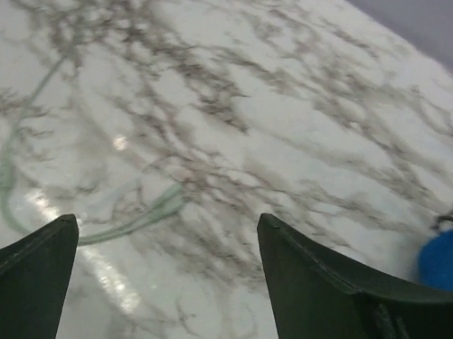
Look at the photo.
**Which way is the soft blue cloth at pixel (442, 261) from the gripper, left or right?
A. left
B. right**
B

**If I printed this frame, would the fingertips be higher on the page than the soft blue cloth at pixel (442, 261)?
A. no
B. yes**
B

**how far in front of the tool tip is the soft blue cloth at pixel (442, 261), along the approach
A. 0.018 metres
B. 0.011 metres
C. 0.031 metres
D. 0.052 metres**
D

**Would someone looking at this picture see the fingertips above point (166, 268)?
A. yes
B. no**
A

